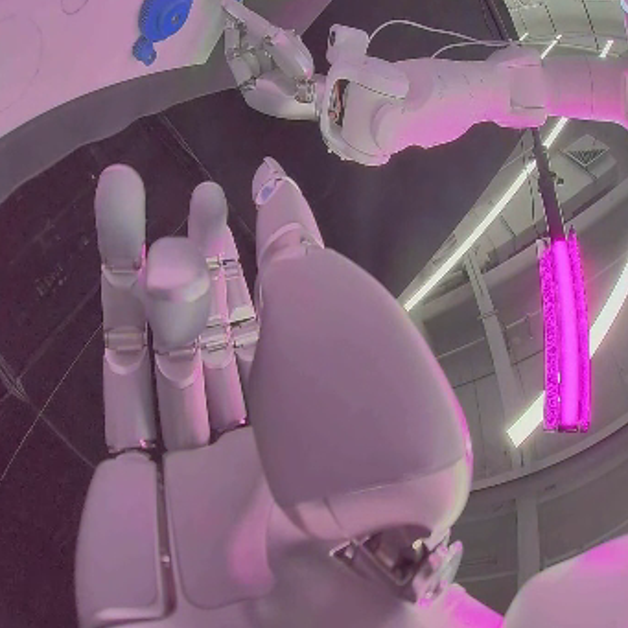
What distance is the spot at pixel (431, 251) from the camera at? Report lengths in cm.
128.8cm
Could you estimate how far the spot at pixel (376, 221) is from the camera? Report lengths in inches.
46.5in
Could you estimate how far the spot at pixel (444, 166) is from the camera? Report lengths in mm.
1086mm
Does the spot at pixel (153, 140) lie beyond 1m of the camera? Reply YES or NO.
NO
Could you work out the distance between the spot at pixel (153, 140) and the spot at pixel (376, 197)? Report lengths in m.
0.978m
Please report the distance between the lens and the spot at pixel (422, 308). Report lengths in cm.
295.2cm
